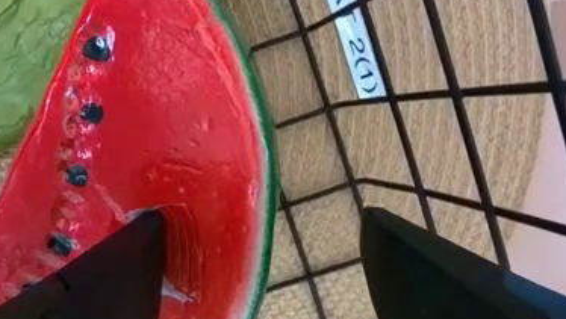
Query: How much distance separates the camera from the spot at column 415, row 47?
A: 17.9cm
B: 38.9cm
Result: A: 17.9cm
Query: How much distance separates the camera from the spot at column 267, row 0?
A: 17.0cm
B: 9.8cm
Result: A: 17.0cm
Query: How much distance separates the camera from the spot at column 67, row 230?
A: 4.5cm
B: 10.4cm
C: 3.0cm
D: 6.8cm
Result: B: 10.4cm
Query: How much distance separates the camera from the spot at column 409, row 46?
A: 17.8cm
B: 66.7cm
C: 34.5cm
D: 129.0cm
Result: A: 17.8cm
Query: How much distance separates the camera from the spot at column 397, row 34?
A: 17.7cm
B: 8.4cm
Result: A: 17.7cm
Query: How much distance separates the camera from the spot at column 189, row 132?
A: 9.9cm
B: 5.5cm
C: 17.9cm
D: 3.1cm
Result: A: 9.9cm
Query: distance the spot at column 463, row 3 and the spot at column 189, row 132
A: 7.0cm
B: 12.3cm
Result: B: 12.3cm
